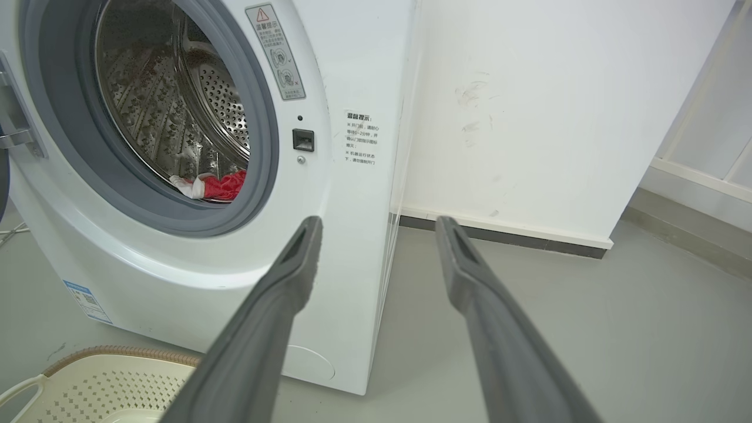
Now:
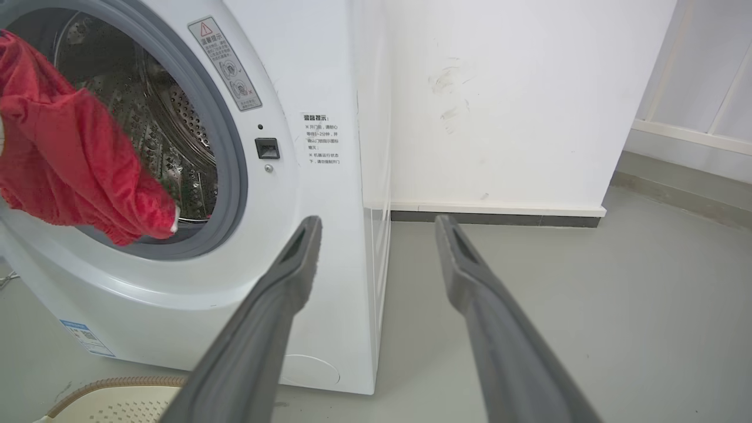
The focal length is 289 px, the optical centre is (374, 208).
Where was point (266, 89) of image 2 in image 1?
[313, 82]
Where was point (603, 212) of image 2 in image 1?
[609, 245]
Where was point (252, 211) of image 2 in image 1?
[277, 199]
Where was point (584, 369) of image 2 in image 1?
hidden
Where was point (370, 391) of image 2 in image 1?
[362, 392]
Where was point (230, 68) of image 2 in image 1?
[280, 57]
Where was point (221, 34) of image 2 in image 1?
[277, 22]
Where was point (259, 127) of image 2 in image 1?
[299, 118]
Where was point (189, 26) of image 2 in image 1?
[246, 9]
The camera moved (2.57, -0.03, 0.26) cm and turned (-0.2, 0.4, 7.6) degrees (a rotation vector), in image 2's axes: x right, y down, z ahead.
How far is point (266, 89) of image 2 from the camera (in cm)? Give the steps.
In image 1: (313, 82)
Lens distortion: small
Without the rotation = (313, 82) rotated by (0.2, -0.4, -7.6) degrees = (295, 90)
Shift in x = 295 - 266 = 29 px
Pixels from centre = 295 - 374 = -79 px
Depth = (focal length * move right - pixels from centre * move ahead) / shift = (289 * 2.57 - (-79) * 0.26) / 29 = (742.73 - (-20.54)) / 29 = 763.27 / 29 = 26.3 cm
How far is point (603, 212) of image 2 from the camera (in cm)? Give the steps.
In image 1: (609, 245)
Lens distortion: small
Without the rotation = (609, 245) rotated by (0.2, -0.4, -7.6) degrees = (608, 213)
Shift in x = 608 - 603 = 5 px, too small to triangulate
Estimated depth ≈ 89.8 cm
